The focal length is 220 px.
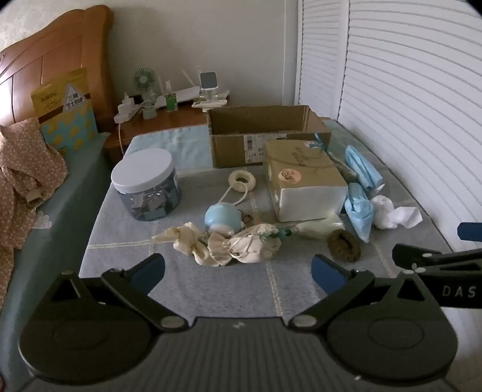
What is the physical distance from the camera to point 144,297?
71mm

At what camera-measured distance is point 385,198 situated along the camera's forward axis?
0.899 ft

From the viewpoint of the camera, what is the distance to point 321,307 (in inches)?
2.56

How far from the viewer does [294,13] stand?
0.715 metres

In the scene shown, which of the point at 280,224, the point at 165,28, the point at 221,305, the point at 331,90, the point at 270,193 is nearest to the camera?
the point at 221,305

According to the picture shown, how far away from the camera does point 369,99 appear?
42.9 centimetres

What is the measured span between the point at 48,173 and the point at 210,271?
0.684 metres

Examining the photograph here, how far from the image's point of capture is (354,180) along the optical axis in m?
0.312

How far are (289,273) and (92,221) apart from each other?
0.641 m

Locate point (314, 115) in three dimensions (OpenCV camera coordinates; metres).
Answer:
(0.160, -0.181, 0.425)

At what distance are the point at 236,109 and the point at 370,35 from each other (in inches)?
14.86

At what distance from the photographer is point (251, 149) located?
38.0 cm

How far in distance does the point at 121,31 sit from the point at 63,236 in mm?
887

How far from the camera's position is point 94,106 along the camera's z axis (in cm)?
72.0

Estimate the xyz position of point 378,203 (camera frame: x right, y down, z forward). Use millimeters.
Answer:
(196, 2, 270)

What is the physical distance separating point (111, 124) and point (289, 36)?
2.873 ft

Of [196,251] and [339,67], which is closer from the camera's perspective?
[196,251]

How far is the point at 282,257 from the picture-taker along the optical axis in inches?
10.25

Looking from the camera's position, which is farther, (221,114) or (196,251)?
(221,114)

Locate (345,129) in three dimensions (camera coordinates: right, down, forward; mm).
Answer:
(299, -203, 553)

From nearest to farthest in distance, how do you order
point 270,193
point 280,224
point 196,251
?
point 196,251 → point 280,224 → point 270,193

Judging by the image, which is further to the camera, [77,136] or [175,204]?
[77,136]

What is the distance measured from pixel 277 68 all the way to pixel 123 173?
3.078 feet
